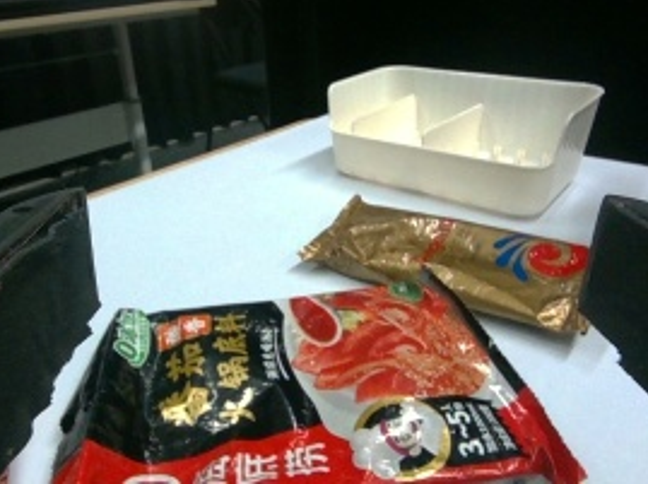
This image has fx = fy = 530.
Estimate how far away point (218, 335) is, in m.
0.289
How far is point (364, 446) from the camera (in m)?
0.211
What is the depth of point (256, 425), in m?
0.239
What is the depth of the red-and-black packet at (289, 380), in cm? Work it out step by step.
Physical size ~ 21.6 cm
Edges: (83, 380), (521, 380)
Size in pixels = 521 - 83 = 438 px
Distance = focal length * physical size / size in pixels = 530 * 21.6 / 438 = 26.1 cm
